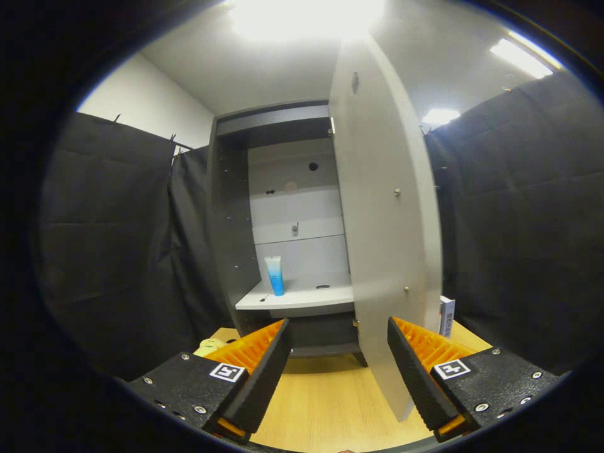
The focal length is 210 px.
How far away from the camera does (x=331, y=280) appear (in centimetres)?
64.8

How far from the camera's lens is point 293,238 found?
0.782 metres

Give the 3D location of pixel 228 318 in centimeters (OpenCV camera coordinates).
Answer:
(-44.1, 57.4, 100.0)

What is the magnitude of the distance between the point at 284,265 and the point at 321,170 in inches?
17.38

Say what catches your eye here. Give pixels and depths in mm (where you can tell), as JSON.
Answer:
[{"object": "grey cabinet", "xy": [231, 207], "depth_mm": 619}, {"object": "small white box", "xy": [447, 316], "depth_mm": 422}, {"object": "wooden table", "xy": [324, 402]}]

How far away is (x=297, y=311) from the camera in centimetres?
71.6

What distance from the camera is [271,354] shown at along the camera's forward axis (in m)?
0.096

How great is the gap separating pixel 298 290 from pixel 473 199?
0.970 meters

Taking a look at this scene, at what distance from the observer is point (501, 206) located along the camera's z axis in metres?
0.600

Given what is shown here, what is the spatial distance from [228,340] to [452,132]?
1690mm

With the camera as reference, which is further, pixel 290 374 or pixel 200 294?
pixel 200 294

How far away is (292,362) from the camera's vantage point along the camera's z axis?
0.549m

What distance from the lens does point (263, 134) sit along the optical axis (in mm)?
634

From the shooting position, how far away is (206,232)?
1.091 m

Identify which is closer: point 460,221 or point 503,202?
point 503,202

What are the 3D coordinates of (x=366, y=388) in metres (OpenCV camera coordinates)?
(0.145, 0.511, 0.371)

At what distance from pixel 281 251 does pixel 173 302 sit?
0.768 metres

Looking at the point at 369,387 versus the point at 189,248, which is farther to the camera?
the point at 189,248
